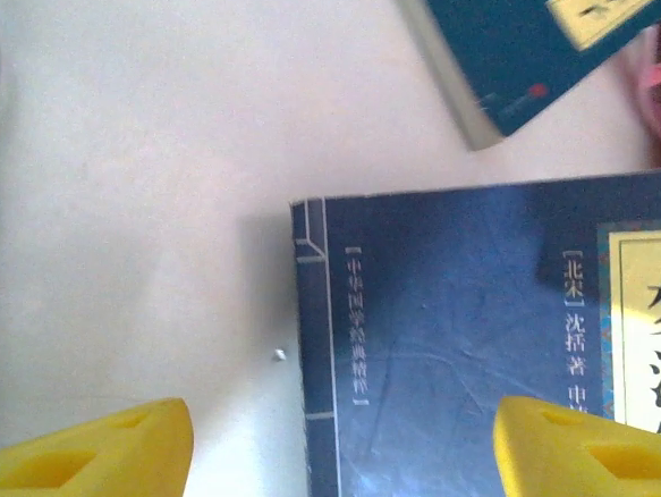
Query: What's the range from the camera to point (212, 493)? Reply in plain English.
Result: Point (212, 493) is at a depth of 15 cm.
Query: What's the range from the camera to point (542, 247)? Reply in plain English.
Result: Point (542, 247) is at a depth of 12 cm.
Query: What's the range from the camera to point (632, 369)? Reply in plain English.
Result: Point (632, 369) is at a depth of 11 cm.
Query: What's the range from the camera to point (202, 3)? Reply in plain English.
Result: Point (202, 3) is at a depth of 16 cm.
